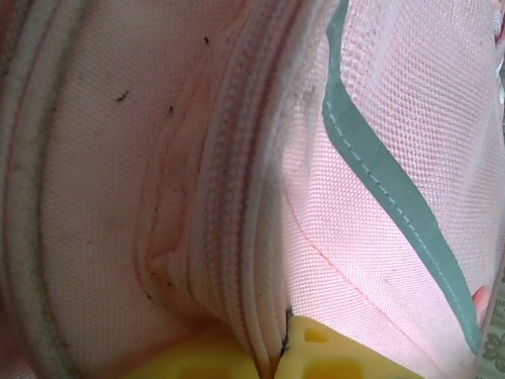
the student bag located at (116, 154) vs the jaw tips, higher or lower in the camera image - higher
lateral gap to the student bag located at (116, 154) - 3 centimeters to the left
